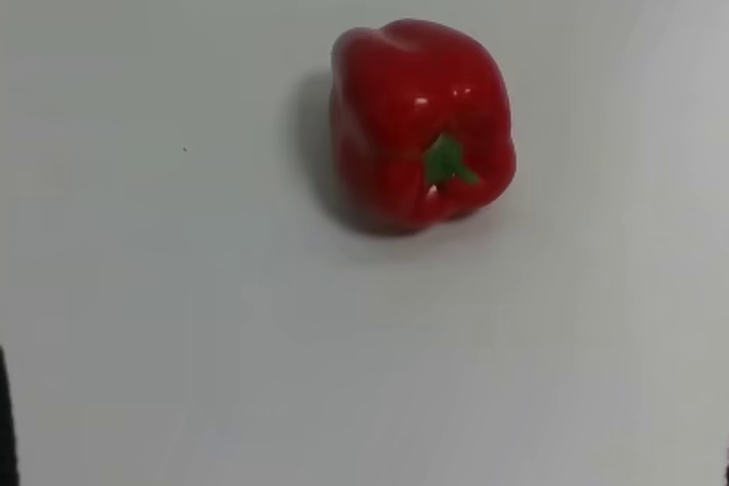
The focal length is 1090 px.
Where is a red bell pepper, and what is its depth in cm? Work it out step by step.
Pixel: (422, 146)
Edges: (408, 21), (431, 222)
Span in pixels = √((431 - 408)² + (222 - 21)²) = 202 px
Real span ≈ 8.8 cm
Distance = focal length × real span / span in pixels = 1090 × 8.8 / 202 = 47.5 cm
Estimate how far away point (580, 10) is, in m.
0.552
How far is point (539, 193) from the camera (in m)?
0.478
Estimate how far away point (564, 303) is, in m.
0.442
